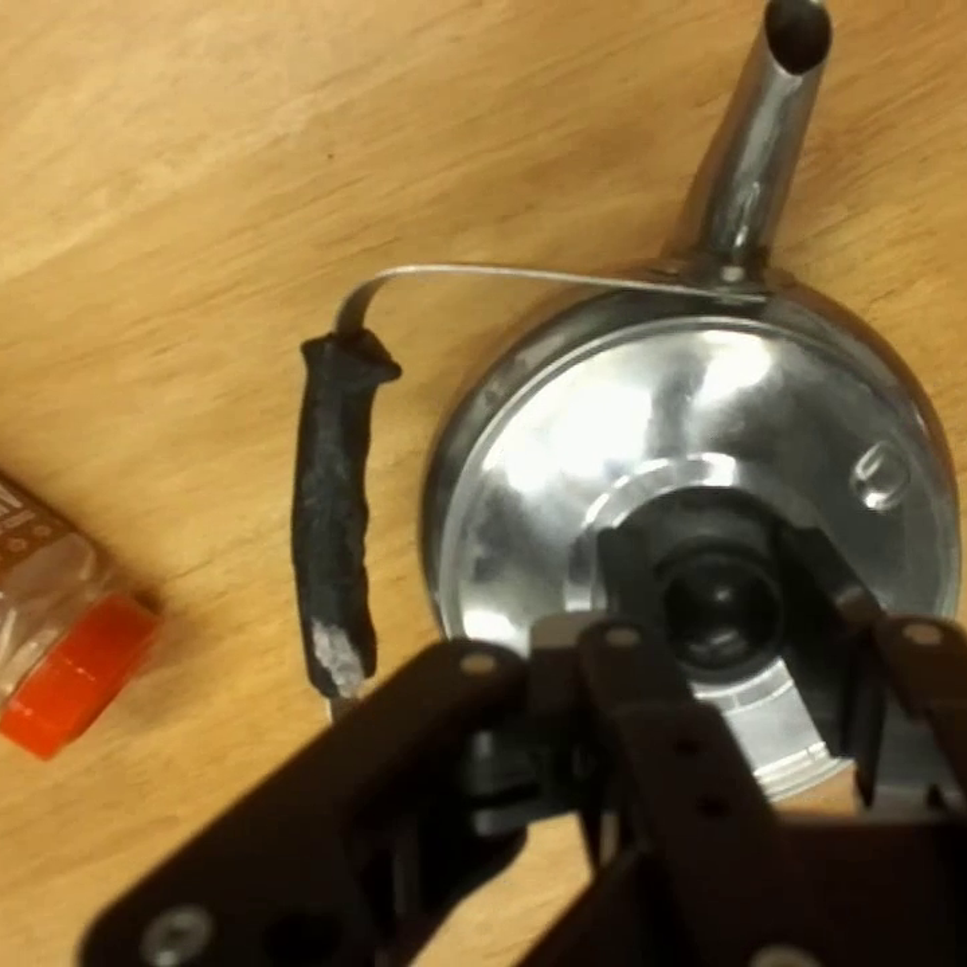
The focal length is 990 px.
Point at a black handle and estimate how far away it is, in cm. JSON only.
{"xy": [352, 367], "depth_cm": 18.6}
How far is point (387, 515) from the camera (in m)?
0.253
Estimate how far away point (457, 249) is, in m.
0.236
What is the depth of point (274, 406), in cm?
24.7
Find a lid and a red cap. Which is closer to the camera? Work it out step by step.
Lid: at (699, 400), depth ≈ 16.7 cm
Red cap: at (83, 669), depth ≈ 23.0 cm
Compare the depths: 16.7 < 23.0
Closer: lid
